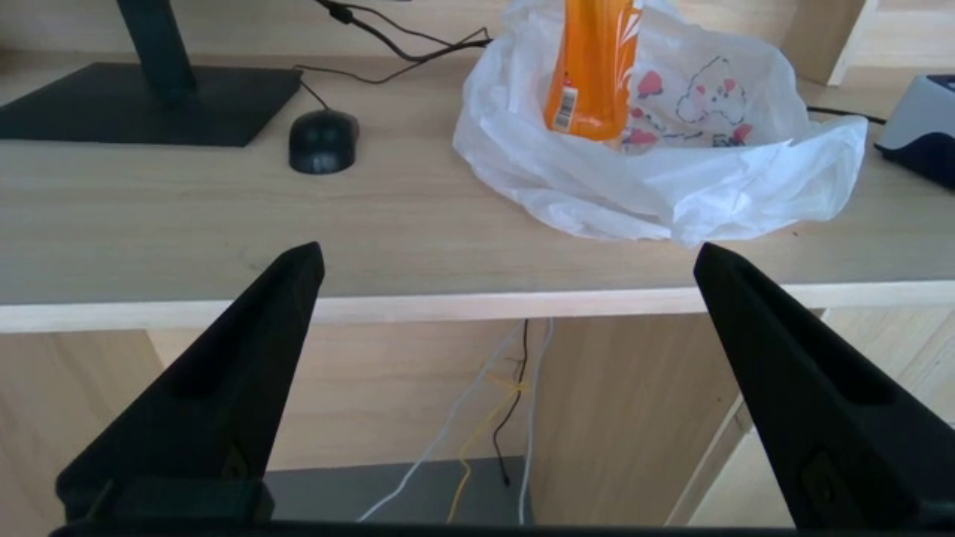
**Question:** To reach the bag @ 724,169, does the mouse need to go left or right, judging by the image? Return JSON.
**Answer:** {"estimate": "right"}

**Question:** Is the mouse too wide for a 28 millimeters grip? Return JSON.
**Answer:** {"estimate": true}

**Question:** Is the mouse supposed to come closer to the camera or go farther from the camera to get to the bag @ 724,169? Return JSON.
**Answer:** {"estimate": "closer"}

